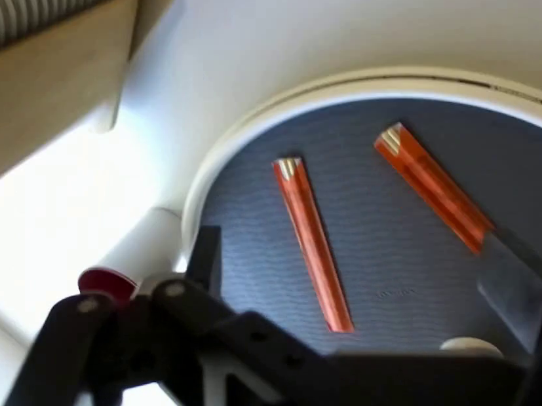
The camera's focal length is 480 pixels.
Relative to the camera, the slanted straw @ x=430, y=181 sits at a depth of 38.3 cm.
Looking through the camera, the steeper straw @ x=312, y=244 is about 47.2 cm away.
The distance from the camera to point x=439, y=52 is 33.4 cm.
